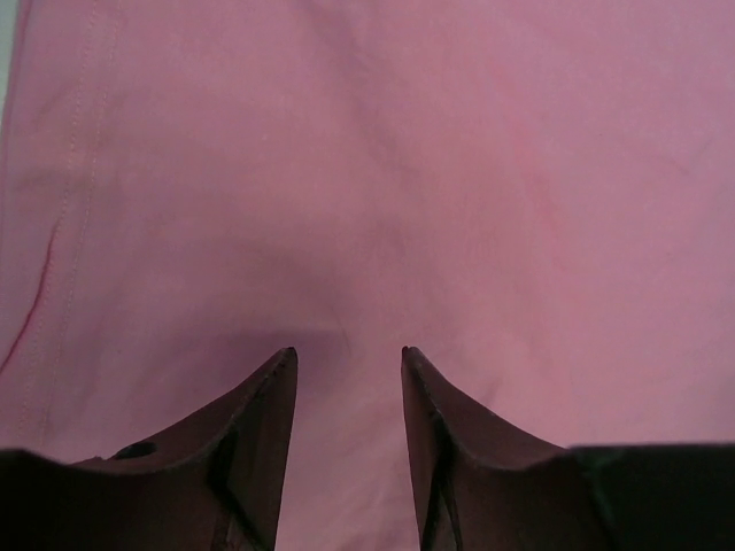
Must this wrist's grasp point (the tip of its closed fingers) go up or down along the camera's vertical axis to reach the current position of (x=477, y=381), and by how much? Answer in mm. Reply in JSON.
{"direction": "down", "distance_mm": 24}

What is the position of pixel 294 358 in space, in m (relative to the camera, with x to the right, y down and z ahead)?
(-0.025, 0.025, 0.140)

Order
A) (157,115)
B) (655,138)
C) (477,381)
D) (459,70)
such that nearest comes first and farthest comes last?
(157,115)
(459,70)
(477,381)
(655,138)

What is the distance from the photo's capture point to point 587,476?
0.107ft

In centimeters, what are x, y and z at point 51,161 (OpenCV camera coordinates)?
(-10.3, -3.8, 14.1)

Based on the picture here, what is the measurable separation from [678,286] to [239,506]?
10.62 inches

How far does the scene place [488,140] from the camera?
198 mm

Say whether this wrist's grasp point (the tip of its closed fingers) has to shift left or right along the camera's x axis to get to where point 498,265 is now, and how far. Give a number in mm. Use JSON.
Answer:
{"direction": "right", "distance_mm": 66}

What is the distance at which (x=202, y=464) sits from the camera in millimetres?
62

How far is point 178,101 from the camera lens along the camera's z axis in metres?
0.15

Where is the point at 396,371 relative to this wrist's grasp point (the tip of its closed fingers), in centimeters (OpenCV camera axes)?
(1.8, 1.6, 4.8)

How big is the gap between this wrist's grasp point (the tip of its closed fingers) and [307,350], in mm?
37

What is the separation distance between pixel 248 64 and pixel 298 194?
0.159 ft

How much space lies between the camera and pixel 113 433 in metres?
0.16

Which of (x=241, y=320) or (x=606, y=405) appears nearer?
(x=241, y=320)

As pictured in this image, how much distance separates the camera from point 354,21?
0.17m

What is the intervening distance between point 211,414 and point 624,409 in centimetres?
24.2

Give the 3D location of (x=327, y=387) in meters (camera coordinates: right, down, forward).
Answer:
(-0.020, 0.045, 0.185)

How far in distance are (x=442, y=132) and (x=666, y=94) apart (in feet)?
0.45

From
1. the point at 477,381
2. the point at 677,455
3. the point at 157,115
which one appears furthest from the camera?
the point at 477,381

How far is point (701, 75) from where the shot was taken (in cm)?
24.1

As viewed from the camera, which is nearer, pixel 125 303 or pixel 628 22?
pixel 125 303

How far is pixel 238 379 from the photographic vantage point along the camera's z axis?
0.17m

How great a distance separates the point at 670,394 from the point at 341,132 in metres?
0.25

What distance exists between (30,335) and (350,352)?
11.2 cm

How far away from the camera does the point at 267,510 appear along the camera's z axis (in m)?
0.10

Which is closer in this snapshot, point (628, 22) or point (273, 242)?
point (273, 242)
